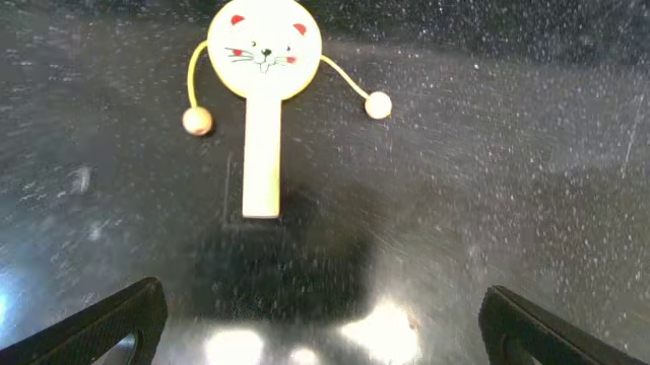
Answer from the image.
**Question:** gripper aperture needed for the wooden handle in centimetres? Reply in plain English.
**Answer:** 1.4cm wide.

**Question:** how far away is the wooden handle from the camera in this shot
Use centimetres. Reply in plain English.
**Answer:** It's roughly 13.2cm from the lens.

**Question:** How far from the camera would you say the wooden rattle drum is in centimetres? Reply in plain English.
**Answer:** Around 14.4cm.

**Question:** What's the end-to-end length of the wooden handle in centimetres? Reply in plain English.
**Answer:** Somewhere around 5.2cm.

